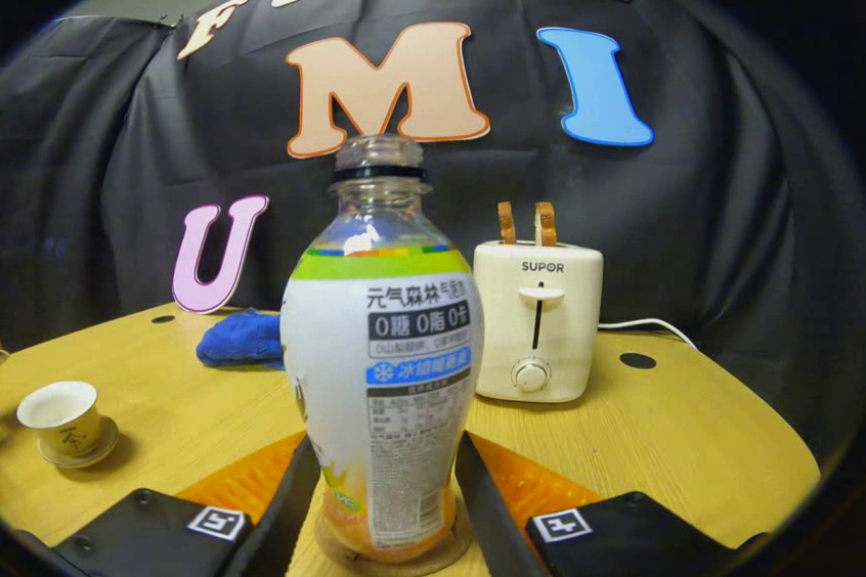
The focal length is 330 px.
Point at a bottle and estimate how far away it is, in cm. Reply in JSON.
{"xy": [379, 301], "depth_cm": 8.2}
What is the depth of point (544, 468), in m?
0.102
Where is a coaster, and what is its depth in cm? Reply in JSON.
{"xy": [451, 546], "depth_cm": 12.5}
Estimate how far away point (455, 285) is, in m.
0.091
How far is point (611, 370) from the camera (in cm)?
35.3
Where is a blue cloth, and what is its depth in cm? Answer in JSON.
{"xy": [243, 340], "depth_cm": 39.1}
